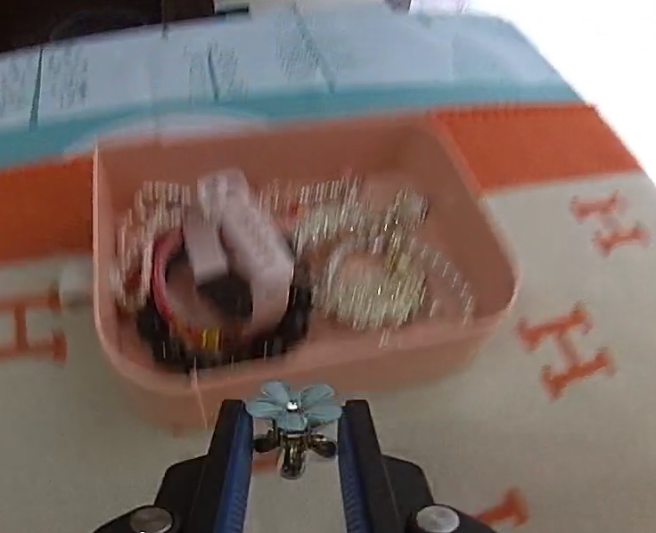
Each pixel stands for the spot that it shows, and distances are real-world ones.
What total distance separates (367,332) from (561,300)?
12.7 centimetres

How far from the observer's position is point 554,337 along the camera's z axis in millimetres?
292

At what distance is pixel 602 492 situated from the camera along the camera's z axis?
23.9cm

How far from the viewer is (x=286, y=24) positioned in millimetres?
460

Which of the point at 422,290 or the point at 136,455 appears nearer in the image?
the point at 136,455

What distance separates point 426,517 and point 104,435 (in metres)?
0.20

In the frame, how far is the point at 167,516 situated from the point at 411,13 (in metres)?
0.52

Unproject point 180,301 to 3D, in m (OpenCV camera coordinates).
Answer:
(-0.071, 0.017, 0.259)

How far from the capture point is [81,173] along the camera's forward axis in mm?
325

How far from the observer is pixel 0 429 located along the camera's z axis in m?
0.22

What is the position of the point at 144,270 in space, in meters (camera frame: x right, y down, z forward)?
(-0.090, 0.002, 0.259)

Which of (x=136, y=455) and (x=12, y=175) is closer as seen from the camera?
(x=136, y=455)

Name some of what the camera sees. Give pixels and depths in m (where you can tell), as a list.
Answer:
- small blue flower clip (292, 399)
- pink watch (239, 250): 0.221 m

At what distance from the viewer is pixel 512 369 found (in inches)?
10.92

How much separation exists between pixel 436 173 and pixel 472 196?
1.55 inches

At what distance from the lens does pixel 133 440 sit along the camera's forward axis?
0.762 ft

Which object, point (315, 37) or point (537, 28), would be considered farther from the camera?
point (537, 28)

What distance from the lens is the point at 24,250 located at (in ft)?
0.93
